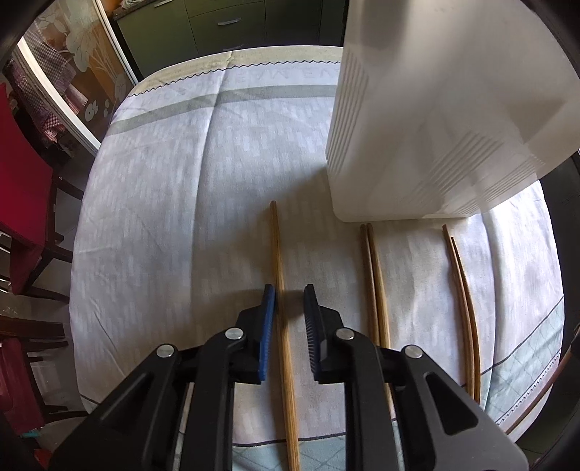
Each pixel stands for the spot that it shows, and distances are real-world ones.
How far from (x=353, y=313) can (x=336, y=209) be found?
2.51 inches

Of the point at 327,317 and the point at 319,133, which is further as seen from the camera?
the point at 319,133

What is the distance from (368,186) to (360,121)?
0.03 m

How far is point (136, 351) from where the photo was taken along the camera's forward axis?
11.5cm

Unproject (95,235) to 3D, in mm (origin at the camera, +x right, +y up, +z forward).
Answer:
(-166, 2, 140)

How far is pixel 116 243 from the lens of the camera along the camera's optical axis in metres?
0.14

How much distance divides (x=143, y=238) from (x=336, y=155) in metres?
0.14

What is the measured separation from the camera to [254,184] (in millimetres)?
150

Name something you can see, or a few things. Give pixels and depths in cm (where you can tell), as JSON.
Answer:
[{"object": "red chair", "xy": [21, 174]}, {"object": "worktop", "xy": [181, 202], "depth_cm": 14.7}, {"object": "single chopstick", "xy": [281, 290], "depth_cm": 12.9}, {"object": "cloth", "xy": [225, 152], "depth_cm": 15.8}, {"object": "white utensil holder", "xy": [428, 120], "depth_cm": 4.8}]

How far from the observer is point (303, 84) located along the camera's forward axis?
18.4 centimetres

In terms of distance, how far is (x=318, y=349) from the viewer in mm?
74

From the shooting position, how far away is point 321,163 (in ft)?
0.51

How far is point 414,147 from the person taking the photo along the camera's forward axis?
0.203 feet

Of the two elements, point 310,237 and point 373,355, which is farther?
point 310,237

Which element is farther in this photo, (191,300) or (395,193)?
(191,300)

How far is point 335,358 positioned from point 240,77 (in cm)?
25.4

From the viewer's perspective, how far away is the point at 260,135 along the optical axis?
0.16m

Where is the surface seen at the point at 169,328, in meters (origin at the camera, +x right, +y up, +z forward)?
(-0.077, -0.059, 0.122)
